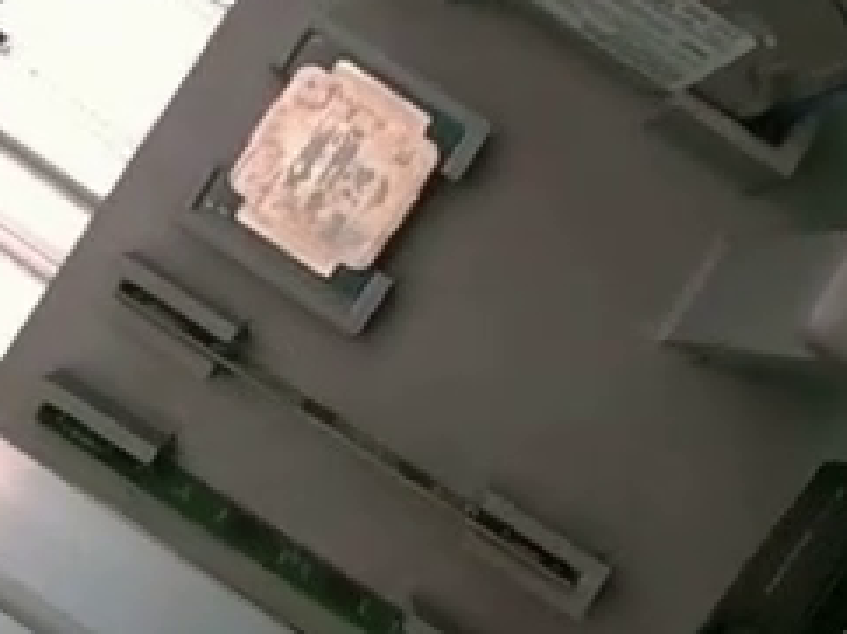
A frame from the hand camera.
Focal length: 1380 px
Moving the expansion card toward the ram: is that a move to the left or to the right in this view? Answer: Left.
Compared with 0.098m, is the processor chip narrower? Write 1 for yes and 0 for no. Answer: 1
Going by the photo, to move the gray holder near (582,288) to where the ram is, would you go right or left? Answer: Left.
